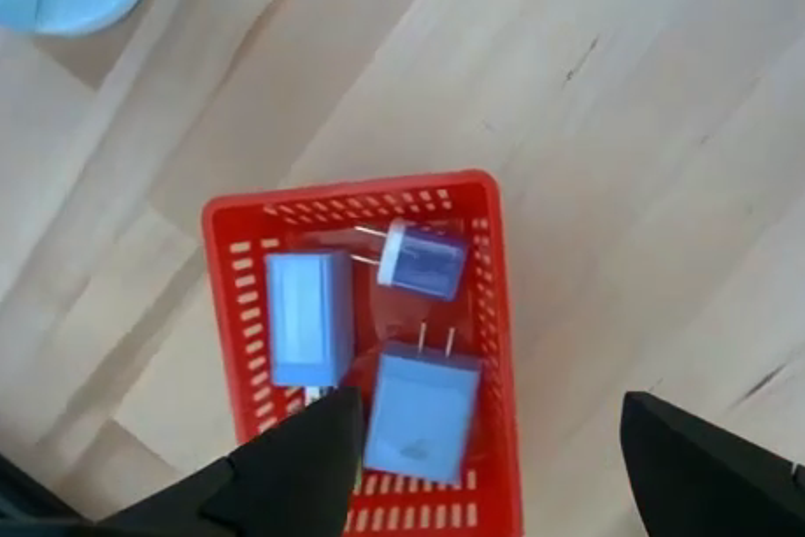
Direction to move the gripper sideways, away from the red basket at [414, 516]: right.
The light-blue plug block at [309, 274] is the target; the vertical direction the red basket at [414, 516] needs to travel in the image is up.
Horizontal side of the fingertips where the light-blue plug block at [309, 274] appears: left
